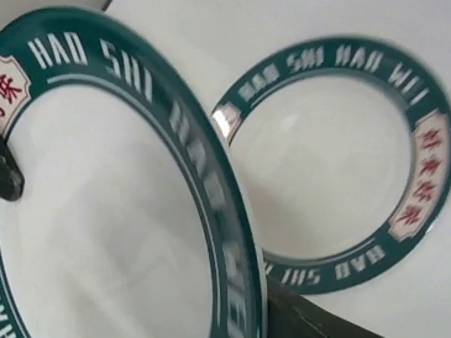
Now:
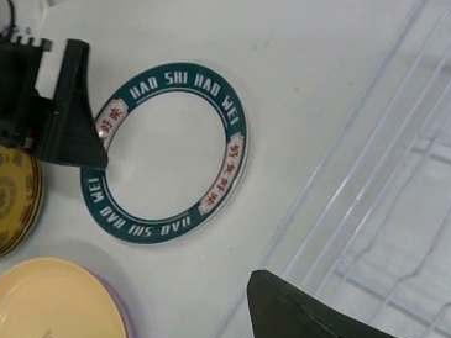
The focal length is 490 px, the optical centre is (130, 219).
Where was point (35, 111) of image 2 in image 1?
moved
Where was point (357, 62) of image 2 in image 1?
out of view
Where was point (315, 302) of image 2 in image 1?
on the gripper
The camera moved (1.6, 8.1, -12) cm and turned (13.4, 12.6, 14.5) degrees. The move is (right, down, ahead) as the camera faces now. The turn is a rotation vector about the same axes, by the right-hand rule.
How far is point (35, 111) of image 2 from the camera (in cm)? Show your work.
Same point in image 1: it moved, so can't triangulate
Estimated depth ≈ 38.8 cm
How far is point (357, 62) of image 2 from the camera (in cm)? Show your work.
Same point in image 1: out of view, so can't triangulate
Estimated depth ≈ 40.1 cm
